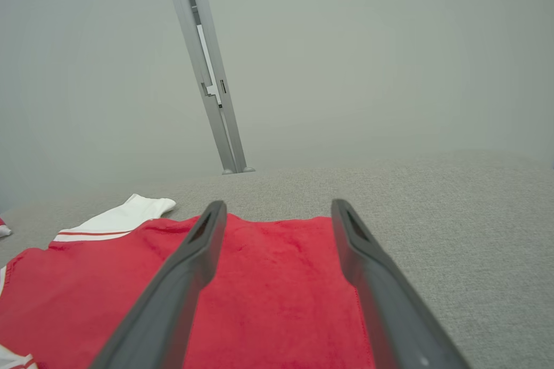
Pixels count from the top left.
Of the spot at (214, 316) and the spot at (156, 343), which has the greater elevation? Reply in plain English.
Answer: The spot at (156, 343) is higher.
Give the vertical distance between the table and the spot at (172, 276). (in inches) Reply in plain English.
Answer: It's 5.4 inches up.
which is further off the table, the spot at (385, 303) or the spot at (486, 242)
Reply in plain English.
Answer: The spot at (385, 303) is higher.
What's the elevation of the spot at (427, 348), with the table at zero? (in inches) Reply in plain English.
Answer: Its height is 5.1 inches.
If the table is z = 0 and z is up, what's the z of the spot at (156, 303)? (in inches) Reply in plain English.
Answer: It's 5.5 inches up.
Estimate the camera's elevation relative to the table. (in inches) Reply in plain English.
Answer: It's 7.5 inches up.
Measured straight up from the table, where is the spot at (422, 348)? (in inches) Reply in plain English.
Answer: Its height is 5.1 inches.
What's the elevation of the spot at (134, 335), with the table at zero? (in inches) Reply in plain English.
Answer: It's 5.5 inches up.
